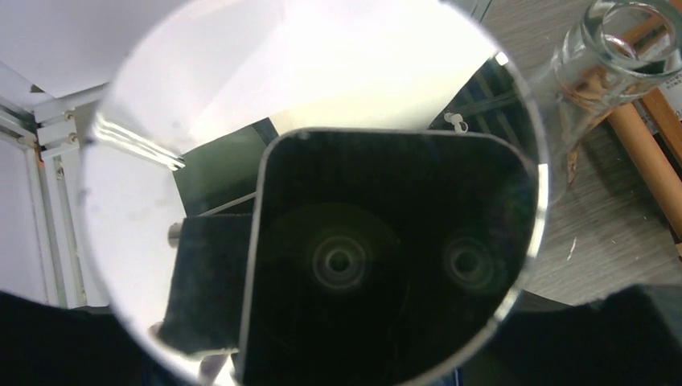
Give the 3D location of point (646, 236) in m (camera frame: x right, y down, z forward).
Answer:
(0.298, 0.041, 0.336)

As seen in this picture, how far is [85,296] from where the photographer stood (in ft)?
1.059

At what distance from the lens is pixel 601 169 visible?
354 millimetres

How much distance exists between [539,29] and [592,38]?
0.372 metres

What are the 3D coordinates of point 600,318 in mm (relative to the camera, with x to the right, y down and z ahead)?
(31, 15, 41)

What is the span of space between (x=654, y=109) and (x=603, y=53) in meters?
0.142

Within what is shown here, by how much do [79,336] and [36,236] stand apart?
15.93 inches

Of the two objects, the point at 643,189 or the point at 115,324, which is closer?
the point at 115,324

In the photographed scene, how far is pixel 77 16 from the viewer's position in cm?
31.8

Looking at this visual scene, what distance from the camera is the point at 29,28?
1.026 ft

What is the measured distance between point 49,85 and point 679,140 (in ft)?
1.775

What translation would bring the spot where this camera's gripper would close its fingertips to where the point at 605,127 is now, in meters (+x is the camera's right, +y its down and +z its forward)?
(0.284, -0.090, 0.216)

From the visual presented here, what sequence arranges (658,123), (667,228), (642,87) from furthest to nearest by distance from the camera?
(667,228)
(658,123)
(642,87)

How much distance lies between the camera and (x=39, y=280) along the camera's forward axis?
0.328m

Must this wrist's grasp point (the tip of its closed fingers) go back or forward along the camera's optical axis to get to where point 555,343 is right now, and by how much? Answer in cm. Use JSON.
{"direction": "back", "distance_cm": 10.1}

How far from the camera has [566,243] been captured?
334 millimetres

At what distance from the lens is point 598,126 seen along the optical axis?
36.6 cm

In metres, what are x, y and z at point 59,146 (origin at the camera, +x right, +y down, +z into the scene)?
(-0.304, -0.052, 0.371)

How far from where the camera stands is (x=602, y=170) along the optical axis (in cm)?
35.4

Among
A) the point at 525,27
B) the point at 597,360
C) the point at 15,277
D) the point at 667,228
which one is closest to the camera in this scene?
the point at 597,360

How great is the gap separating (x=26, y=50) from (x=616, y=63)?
456 mm

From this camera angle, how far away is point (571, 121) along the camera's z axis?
4.69 inches

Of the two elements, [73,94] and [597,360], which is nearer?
[597,360]

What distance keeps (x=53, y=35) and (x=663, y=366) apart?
1.493 ft

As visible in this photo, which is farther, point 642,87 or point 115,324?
point 642,87

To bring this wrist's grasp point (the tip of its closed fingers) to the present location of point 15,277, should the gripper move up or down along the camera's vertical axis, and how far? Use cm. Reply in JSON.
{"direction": "down", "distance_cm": 5.7}

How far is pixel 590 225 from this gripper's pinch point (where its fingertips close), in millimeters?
313
